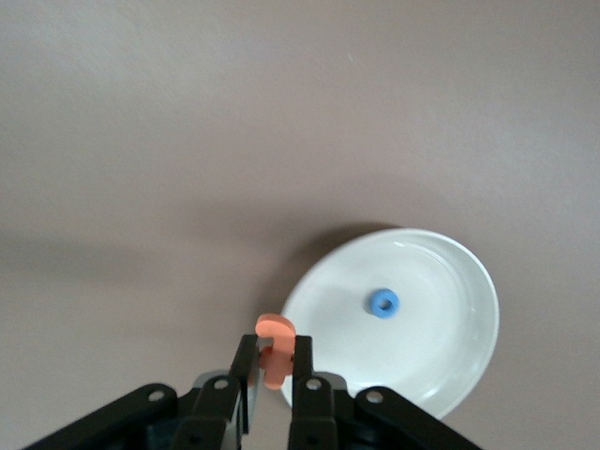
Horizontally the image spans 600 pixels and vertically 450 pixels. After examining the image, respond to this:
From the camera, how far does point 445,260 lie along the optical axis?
30.5cm

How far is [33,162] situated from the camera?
0.245 metres

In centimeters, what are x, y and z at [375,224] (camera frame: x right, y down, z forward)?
(6.0, -0.2, 30.0)

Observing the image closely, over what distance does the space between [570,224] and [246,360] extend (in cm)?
34.1

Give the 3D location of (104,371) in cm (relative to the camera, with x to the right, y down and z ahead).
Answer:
(-16.0, 11.8, 29.1)

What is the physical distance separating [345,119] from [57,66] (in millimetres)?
198

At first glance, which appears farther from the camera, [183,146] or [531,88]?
[531,88]

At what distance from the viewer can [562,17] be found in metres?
0.286

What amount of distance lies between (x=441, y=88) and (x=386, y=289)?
168mm

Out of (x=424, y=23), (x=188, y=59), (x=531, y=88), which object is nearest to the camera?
(x=188, y=59)

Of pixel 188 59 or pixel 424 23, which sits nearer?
pixel 188 59

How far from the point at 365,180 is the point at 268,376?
0.183 m

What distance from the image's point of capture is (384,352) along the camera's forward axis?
328 millimetres

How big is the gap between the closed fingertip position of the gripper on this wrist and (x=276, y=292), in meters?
0.136

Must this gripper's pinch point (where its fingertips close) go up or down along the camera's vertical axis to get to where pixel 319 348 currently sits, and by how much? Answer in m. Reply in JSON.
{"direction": "down", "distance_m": 0.045}

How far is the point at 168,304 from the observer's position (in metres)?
0.286

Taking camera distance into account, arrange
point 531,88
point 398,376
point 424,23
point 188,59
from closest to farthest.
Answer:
point 188,59 → point 424,23 → point 531,88 → point 398,376

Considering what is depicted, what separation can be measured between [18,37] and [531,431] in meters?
0.573

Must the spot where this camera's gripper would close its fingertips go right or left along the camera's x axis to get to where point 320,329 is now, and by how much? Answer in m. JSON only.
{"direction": "right", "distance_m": 0.026}

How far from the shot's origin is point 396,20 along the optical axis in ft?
0.866

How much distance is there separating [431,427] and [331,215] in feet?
0.672

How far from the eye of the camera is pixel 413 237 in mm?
290

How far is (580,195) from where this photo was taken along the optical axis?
32.9 centimetres

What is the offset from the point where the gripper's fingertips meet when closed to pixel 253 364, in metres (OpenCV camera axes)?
(-0.008, -0.006, -0.023)

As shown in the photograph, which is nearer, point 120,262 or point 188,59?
point 188,59

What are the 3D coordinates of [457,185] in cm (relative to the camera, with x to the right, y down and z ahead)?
(13.0, -3.5, 30.5)

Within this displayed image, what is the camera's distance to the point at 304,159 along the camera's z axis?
27.7 cm
